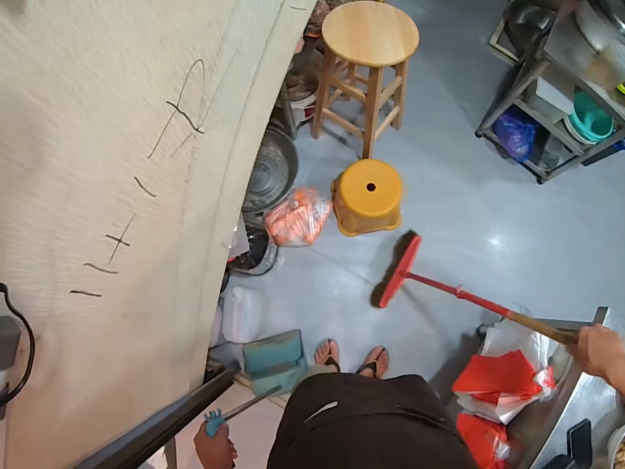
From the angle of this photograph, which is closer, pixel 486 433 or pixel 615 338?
pixel 615 338

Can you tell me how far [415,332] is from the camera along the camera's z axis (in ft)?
4.518

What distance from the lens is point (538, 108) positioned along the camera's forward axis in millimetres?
1059

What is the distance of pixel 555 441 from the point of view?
0.558 m

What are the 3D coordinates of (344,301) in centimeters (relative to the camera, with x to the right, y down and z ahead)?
(12.9, 27.4, 140.5)

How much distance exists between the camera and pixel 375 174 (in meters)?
1.274

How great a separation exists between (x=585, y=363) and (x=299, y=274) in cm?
118.4

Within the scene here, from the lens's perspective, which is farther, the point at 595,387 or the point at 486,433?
the point at 486,433

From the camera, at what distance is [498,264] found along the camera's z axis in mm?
1400

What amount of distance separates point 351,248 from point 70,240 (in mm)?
1295

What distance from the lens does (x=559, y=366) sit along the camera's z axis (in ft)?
2.309

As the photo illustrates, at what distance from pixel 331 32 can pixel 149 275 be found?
82.3 cm

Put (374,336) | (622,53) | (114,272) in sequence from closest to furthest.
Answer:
(114,272), (622,53), (374,336)

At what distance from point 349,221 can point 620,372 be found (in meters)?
1.124

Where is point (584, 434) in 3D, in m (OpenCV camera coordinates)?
(0.667, 0.467, 0.548)

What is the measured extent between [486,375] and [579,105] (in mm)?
1097

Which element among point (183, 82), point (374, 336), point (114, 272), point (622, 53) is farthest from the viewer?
point (374, 336)

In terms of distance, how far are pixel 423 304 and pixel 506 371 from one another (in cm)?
62.2

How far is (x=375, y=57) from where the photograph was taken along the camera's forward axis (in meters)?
0.875

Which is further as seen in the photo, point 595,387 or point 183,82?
point 595,387

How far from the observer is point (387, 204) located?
1311 mm

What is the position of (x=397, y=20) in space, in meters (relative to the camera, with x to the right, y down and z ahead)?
(0.235, -0.653, 0.881)

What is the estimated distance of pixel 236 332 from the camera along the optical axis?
3.779 ft
